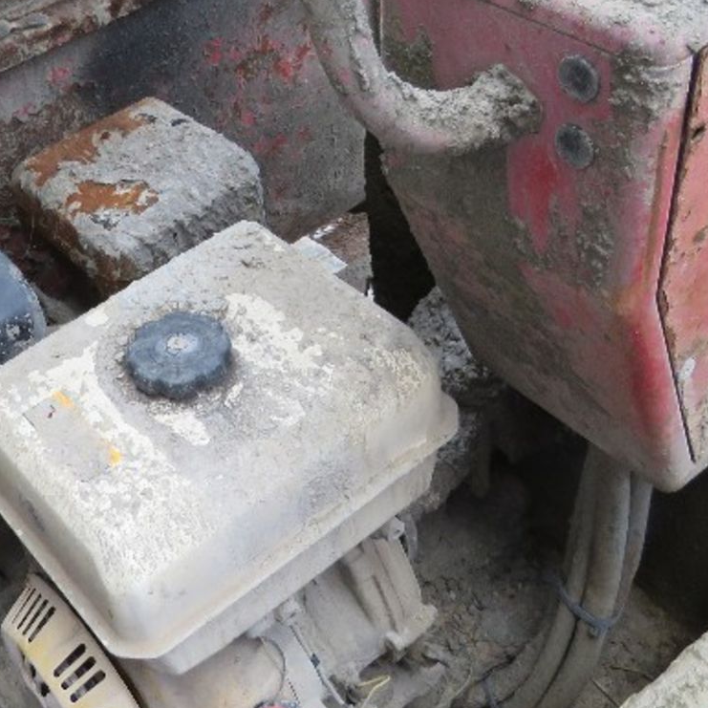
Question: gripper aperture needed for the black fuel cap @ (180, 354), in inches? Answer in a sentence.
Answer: The breadth of the black fuel cap @ (180, 354) is about 2.5 in.

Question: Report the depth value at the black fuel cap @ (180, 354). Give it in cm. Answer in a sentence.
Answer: The estimated depth of the black fuel cap @ (180, 354) from the camera is 83.2 cm.

